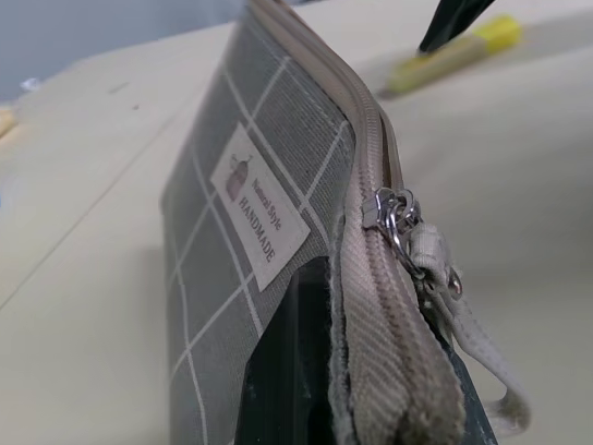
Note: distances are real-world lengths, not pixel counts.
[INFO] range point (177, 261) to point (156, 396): 0.06 m
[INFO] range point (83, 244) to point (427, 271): 0.26 m
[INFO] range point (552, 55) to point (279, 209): 0.28 m
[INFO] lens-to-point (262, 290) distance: 0.12 m
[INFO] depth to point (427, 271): 0.07 m
